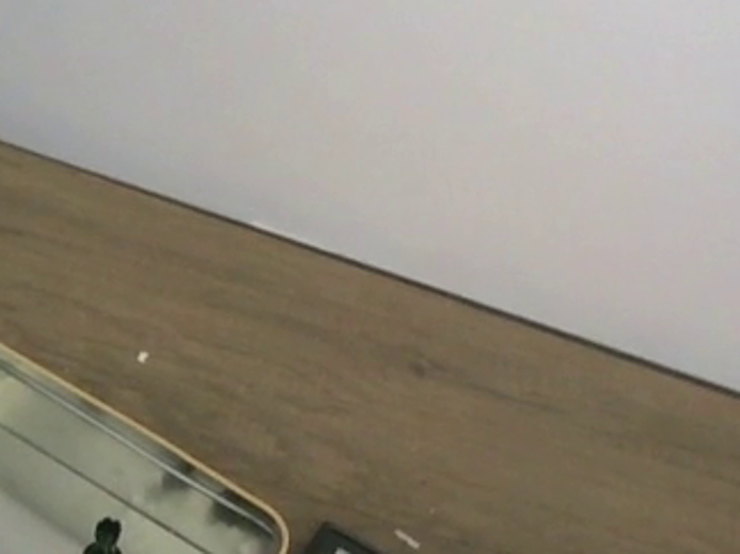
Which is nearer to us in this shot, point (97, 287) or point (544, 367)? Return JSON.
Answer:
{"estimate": "point (97, 287)"}
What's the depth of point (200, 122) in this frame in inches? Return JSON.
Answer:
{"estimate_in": 25.4}
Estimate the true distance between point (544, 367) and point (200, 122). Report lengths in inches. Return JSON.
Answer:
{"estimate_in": 11.7}
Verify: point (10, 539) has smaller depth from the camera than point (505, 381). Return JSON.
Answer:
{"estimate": true}
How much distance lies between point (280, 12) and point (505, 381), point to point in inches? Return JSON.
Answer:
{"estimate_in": 11.1}
